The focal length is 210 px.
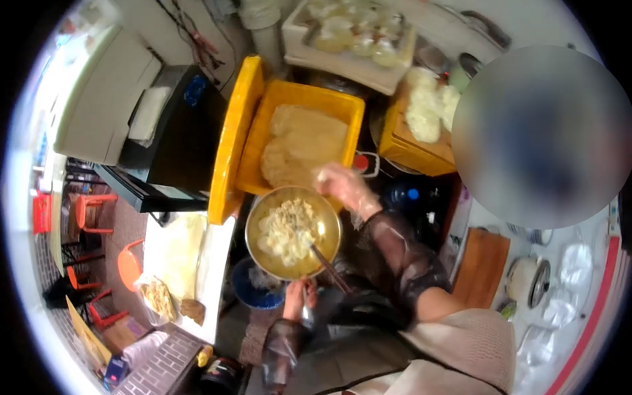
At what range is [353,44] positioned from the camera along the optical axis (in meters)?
0.471

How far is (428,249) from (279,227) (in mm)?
376

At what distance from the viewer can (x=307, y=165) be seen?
0.772 metres

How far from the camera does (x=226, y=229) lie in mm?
807

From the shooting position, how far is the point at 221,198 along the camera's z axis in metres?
0.455

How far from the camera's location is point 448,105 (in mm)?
603

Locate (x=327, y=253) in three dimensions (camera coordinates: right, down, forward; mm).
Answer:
(32, 153, 549)

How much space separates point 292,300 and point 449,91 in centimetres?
87.5

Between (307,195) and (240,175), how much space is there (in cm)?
27.6

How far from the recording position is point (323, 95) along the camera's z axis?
2.301 feet

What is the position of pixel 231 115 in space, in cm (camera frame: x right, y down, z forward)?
(-20.0, -19.4, 43.0)

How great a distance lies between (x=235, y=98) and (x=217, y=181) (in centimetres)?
20.2

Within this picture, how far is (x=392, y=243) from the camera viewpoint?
39.0 cm

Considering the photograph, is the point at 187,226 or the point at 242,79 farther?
the point at 187,226

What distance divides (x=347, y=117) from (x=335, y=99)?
88 mm

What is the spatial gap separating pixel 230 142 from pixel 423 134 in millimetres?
576

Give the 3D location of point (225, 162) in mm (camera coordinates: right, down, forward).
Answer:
(-211, -83, 442)

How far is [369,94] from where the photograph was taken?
890mm

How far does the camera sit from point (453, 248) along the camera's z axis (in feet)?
1.992
